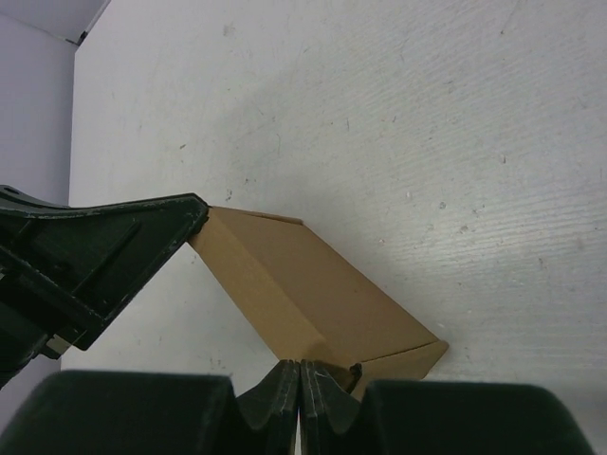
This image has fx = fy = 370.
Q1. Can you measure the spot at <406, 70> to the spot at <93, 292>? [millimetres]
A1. 214

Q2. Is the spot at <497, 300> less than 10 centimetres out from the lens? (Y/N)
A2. N.

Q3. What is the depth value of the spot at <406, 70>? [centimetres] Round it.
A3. 22

